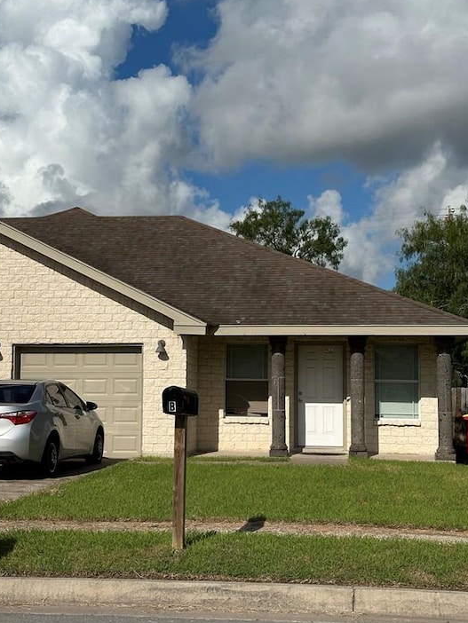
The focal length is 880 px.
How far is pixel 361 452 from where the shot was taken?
55.5 feet

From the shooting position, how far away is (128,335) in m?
17.1

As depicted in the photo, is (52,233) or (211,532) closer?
(211,532)

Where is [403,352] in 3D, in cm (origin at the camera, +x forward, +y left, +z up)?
(1825, -351, -86)

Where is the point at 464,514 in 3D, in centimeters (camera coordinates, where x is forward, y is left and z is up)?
(976, -254, -224)

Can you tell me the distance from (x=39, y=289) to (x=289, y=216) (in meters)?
35.1

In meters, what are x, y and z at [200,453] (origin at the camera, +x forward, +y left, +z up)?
(17.81, 0.69, -2.88)

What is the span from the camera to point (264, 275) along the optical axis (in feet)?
64.7

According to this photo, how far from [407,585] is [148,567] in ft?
6.77

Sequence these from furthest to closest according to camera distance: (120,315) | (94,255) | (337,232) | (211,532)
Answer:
(337,232)
(94,255)
(120,315)
(211,532)

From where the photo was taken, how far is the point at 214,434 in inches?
718

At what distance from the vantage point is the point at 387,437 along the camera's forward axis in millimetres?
17889

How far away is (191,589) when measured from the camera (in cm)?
679

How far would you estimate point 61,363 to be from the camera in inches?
687

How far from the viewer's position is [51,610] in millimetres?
6639

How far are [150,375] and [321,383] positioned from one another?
147 inches

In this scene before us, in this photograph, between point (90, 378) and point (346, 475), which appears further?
point (90, 378)

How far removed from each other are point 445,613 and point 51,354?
12.2 meters

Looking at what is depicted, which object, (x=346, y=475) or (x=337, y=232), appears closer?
(x=346, y=475)

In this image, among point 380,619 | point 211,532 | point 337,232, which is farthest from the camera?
point 337,232

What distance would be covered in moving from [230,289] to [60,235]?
17.2 feet

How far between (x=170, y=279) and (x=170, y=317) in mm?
3127

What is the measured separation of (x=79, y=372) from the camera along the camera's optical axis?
1739 centimetres
